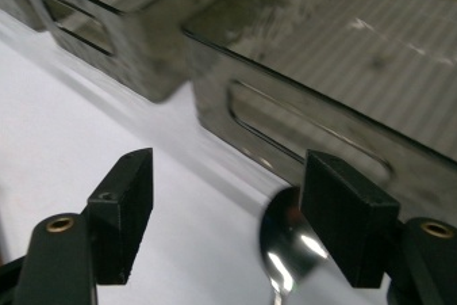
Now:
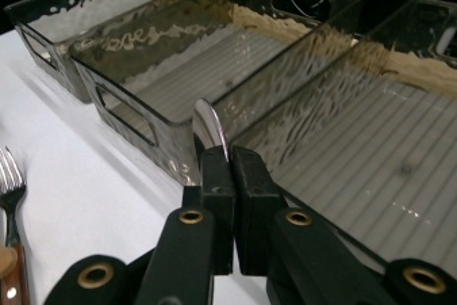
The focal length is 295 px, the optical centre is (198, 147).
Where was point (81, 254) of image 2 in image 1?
[45, 173]
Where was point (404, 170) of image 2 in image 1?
[377, 63]
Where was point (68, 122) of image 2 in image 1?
[21, 51]
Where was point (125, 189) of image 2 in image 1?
[87, 108]
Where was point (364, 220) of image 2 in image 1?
hidden
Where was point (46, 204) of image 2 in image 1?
[3, 131]
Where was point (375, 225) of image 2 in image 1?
hidden
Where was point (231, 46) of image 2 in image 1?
out of view
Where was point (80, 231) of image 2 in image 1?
[42, 152]
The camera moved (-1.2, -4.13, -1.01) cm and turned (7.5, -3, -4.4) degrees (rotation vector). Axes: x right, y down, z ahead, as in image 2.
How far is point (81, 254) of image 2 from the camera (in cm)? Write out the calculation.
In image 1: (45, 173)
Lens distortion: small
Corrected for the turn = (45, 173) rotated by (-7.5, 3, 4.4) degrees = (59, 200)
Disparity in y = 200 - 254 = -54 px
Pixels from centre = 200 - 147 = 53 px
Depth = (focal length × move down - pixels from centre × move ahead) / disparity = (295 × (-4.13) - 53 × (-1.01)) / (-54) = (-1218.35 - (-53.53)) / (-54) = -1164.82 / (-54) = 21.6 cm
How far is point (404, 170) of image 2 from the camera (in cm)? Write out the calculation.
In image 1: (377, 63)
Lens distortion: small
Corrected for the turn = (377, 63) rotated by (-7.5, 3, 4.4) degrees = (398, 116)
Disparity in y = 116 - 170 = -54 px
Pixels from centre = 116 - 147 = -31 px
Depth = (focal length × move down - pixels from centre × move ahead) / disparity = (295 × (-4.13) - (-31) × (-1.01)) / (-54) = (-1218.35 - 31.31) / (-54) = -1249.66 / (-54) = 23.1 cm
